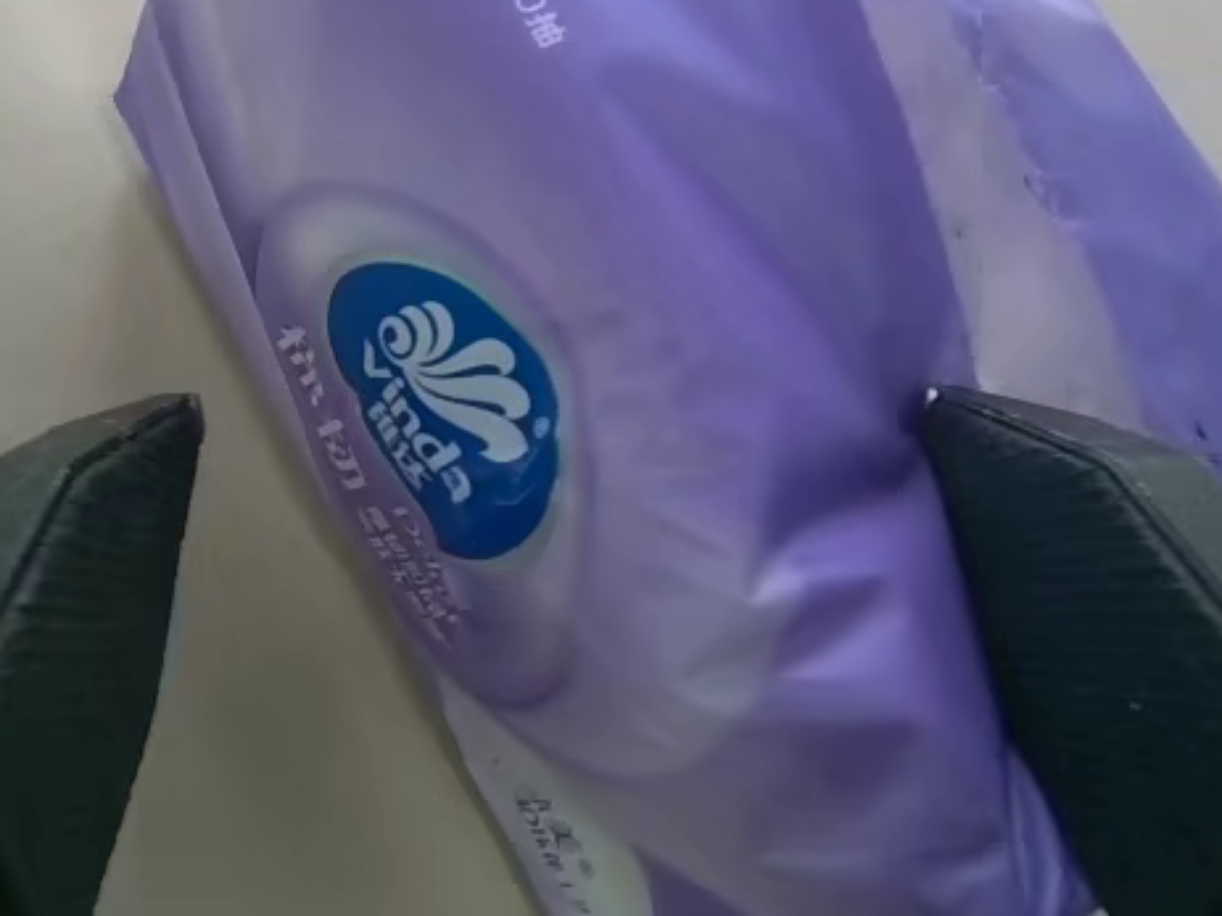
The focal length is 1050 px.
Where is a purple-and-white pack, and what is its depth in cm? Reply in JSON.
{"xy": [618, 114], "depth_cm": 8.4}
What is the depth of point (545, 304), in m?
0.085
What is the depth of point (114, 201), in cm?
13.5
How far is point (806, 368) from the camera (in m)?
0.084
